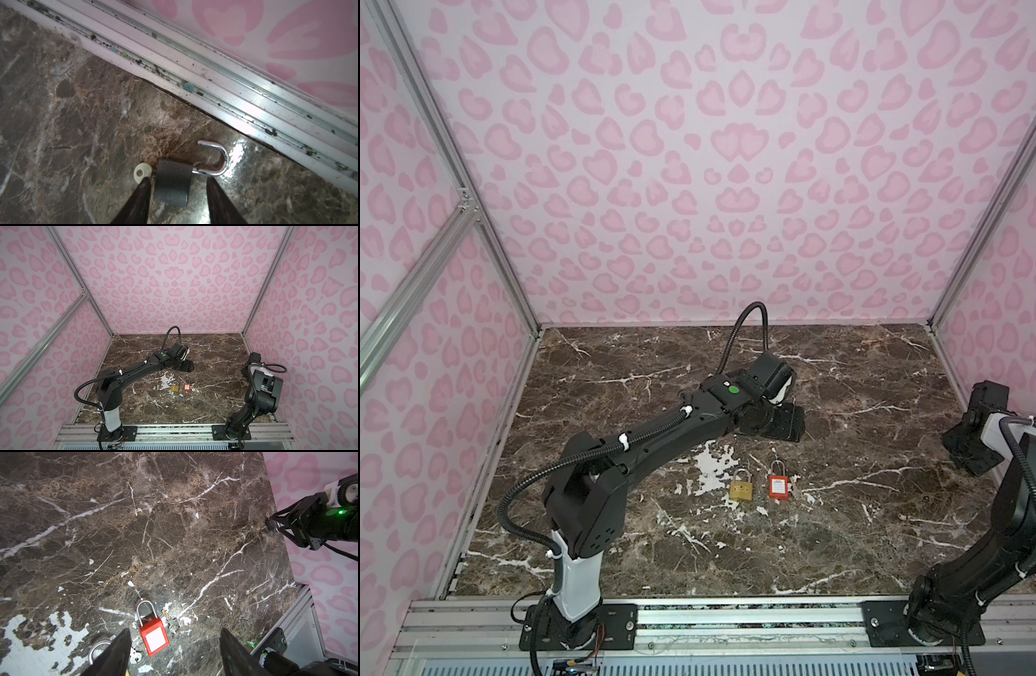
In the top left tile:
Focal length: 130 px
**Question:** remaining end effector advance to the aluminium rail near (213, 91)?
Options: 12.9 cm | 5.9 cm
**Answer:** 5.9 cm

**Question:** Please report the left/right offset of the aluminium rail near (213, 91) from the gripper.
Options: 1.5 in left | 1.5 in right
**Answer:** 1.5 in right

